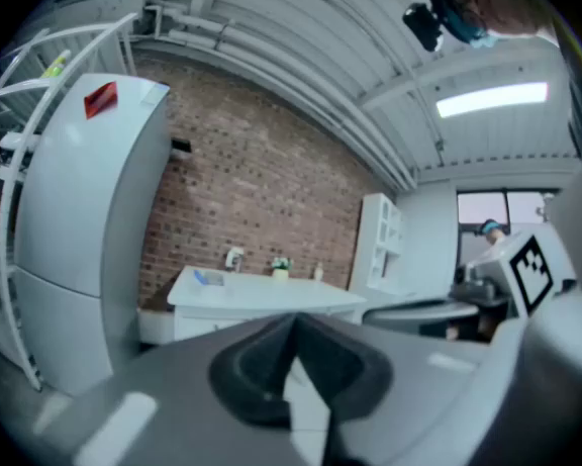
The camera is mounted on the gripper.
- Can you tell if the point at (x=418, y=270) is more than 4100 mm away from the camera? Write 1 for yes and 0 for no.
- 0
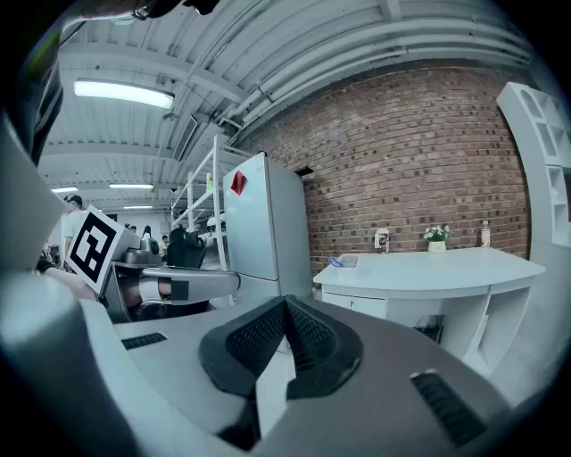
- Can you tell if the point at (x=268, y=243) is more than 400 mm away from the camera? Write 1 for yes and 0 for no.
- 1
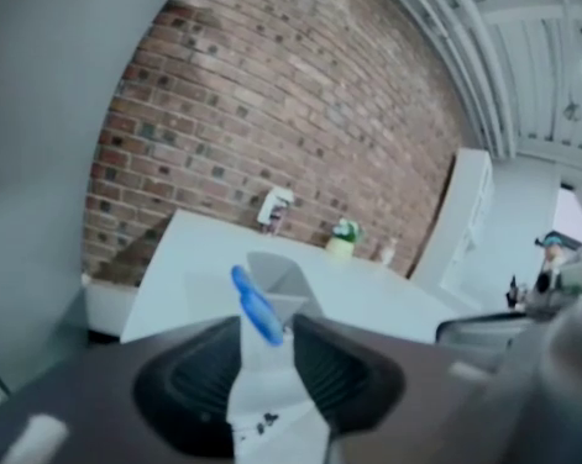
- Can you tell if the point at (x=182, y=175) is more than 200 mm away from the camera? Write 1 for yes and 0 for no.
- 1
